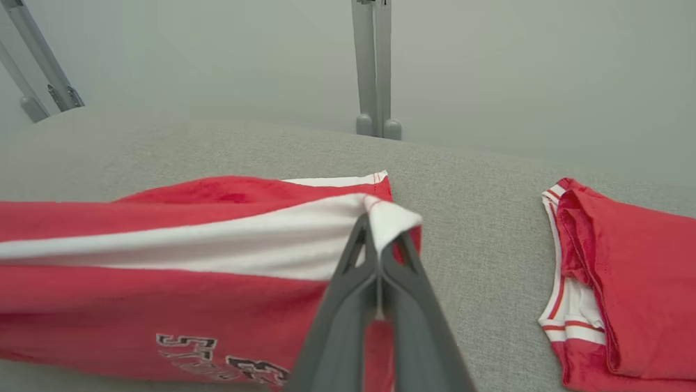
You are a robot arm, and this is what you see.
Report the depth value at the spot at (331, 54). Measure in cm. 73 cm
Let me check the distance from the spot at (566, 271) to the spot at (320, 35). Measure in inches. 25 in
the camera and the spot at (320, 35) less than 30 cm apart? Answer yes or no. no
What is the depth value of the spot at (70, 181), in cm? 43 cm
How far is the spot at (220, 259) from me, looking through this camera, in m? 0.13 m
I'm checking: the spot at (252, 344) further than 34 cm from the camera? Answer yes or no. no
